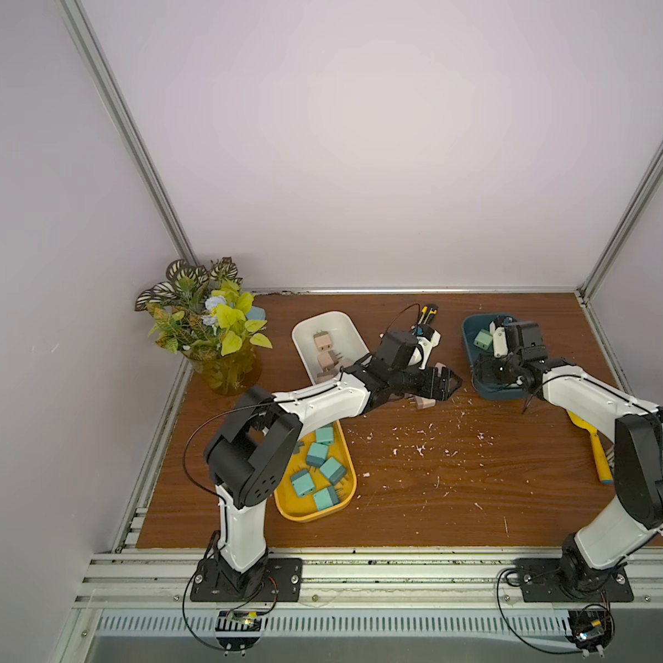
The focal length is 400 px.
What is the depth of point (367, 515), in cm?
82.8
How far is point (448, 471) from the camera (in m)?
0.88
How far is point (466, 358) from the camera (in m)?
1.00
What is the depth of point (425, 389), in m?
0.80
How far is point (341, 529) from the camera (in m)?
0.81
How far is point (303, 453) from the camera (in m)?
0.90
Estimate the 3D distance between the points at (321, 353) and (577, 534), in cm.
68.6
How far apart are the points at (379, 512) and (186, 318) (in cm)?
59.2
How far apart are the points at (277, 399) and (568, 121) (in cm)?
109.6
